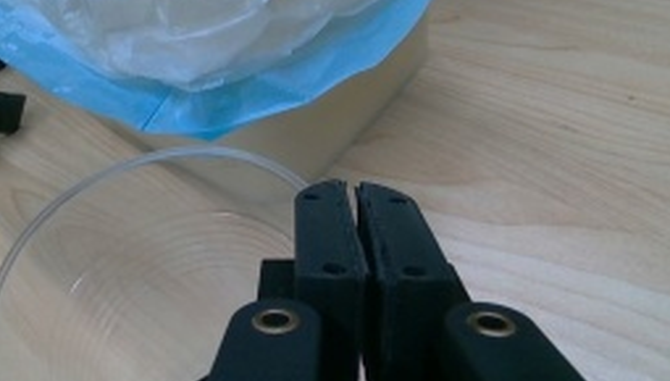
The 3D distance between the bin wall @ (342,119) and the spot at (300,22) comes to 8.4 centimetres.
The depth at the bin wall @ (342,119) is 25.8 centimetres.
Checking the spot at (300,22) against the spot at (445,292), the farther from the camera turns out to be the spot at (300,22).
Between the spot at (445,292) and the spot at (90,35), the distance is 14.7 centimetres.
Straight-line distance, the spot at (137,319) to the spot at (82,208): 7.6 centimetres.
From the spot at (500,140) to the spot at (201,161) it is 14.3 centimetres.
